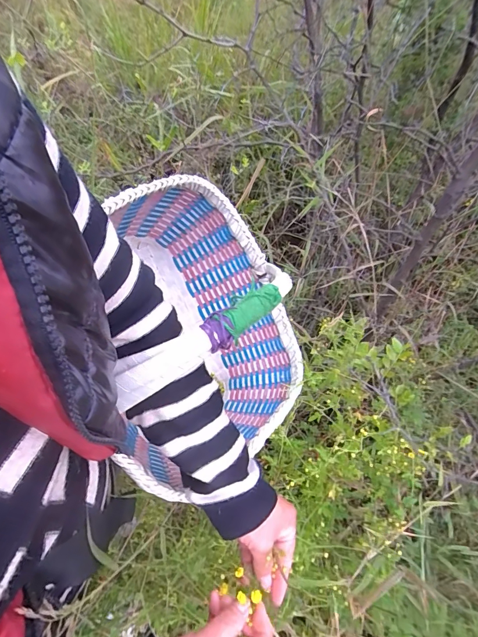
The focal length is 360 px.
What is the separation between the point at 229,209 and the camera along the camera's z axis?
0.456m

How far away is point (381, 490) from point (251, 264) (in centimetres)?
35.1

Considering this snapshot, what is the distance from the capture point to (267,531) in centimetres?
33.5

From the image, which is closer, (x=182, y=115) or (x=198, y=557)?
(x=198, y=557)

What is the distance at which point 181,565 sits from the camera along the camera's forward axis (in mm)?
439

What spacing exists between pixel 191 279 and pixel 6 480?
407mm

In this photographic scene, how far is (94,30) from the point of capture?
1.809 meters

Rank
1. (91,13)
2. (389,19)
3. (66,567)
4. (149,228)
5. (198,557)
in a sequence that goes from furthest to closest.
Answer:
1. (91,13)
2. (389,19)
3. (149,228)
4. (198,557)
5. (66,567)

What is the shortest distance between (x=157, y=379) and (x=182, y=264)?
0.291 meters

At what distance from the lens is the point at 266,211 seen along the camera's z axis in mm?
1440

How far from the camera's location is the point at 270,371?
51.8cm

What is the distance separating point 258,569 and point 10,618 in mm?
226

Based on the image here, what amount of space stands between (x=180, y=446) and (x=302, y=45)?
95.4 centimetres

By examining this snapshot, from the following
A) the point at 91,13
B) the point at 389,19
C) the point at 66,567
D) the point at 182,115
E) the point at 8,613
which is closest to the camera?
the point at 8,613

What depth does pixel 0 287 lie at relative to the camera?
4.61 inches

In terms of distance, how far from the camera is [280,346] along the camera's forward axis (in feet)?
1.630

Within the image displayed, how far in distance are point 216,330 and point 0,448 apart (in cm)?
16.0

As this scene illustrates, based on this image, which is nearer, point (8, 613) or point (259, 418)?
point (8, 613)

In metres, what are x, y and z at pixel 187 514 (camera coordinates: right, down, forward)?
(-0.067, 0.254, 0.465)

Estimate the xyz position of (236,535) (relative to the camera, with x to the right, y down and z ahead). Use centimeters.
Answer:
(-0.2, 19.9, 32.7)

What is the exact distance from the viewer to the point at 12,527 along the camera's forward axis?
0.570 feet

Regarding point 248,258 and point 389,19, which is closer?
point 248,258

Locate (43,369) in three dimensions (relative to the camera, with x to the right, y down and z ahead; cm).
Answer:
(-7.5, 2.0, 13.7)
